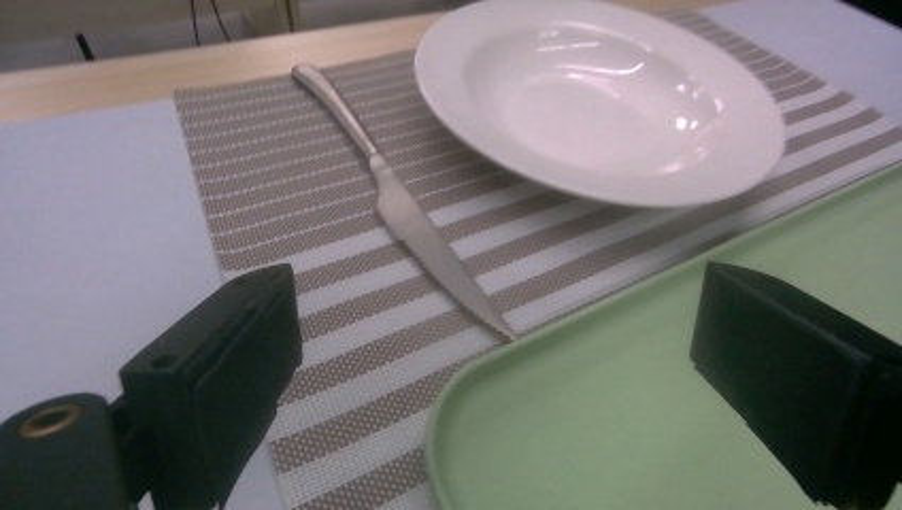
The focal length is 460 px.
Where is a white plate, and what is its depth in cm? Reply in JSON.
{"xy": [592, 98], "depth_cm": 30.6}
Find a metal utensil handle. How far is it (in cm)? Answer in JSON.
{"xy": [305, 73], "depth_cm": 29.4}
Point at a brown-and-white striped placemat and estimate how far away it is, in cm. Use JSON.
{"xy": [556, 249], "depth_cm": 22.6}
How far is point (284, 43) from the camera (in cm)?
33.4
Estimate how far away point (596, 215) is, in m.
0.244
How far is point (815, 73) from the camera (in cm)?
37.1
